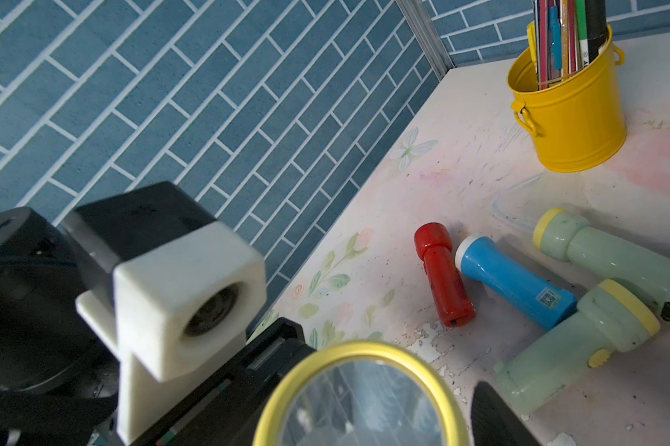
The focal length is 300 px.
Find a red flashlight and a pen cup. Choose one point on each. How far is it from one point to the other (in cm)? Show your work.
Red flashlight: pixel (433, 243), depth ≈ 37.3 cm
Pen cup: pixel (571, 116), depth ≈ 30.4 cm
Gap in the image plane ≈ 17.6 cm
Depth gap = 37.3 − 30.4 = 6.9 cm
Straight-line distance = √(gap in the image plane² + depth gap²) = √(17.6² + 6.9²) = 18.9 cm
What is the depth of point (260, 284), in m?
0.10
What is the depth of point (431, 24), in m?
0.67
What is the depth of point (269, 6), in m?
0.53
